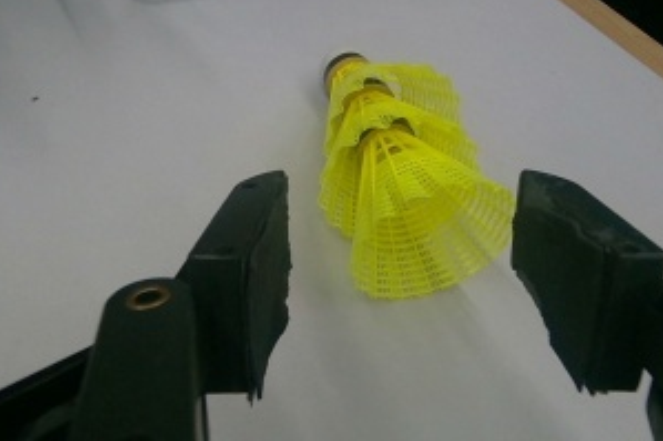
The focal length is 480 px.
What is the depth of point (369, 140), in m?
0.183
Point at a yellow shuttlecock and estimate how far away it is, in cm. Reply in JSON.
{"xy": [409, 198], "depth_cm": 16.2}
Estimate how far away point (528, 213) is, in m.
0.094
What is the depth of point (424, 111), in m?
0.189
